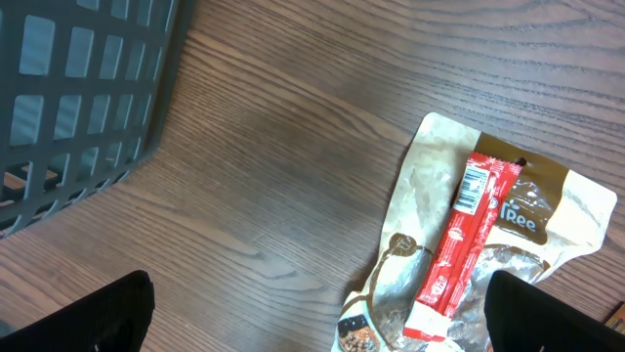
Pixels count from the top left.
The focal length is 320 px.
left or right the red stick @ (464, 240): right
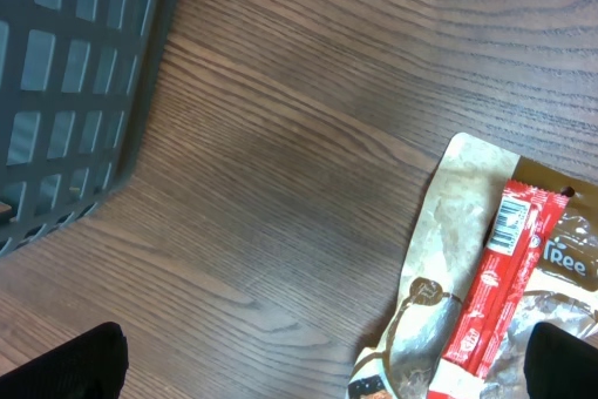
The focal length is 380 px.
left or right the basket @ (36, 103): left
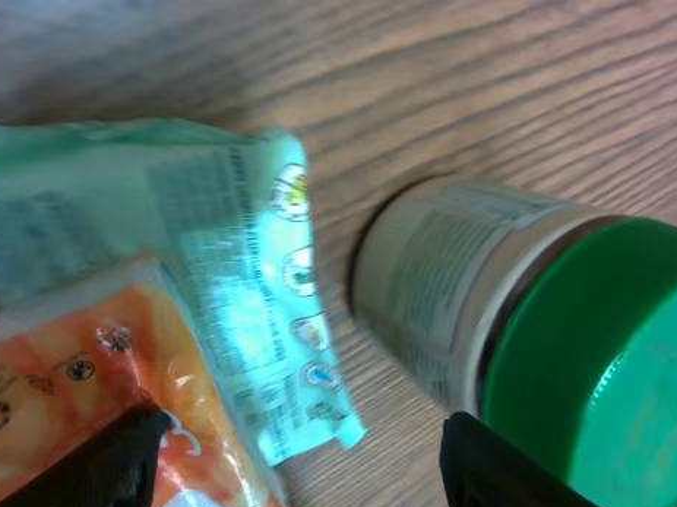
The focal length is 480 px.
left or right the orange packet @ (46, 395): left
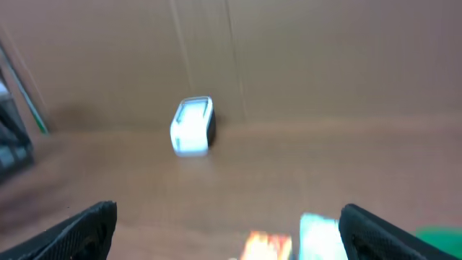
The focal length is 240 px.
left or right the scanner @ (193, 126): left
